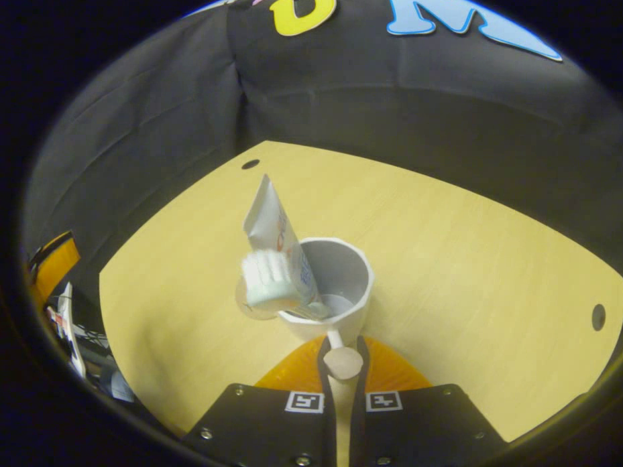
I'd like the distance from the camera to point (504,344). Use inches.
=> Approximately 5.1 inches
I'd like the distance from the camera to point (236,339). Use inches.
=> Approximately 8.6 inches
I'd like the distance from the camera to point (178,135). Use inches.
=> Approximately 29.7 inches
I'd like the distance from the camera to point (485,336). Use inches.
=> Approximately 5.8 inches
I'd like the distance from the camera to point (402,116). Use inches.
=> Approximately 15.6 inches
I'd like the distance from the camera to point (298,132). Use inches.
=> Approximately 25.9 inches
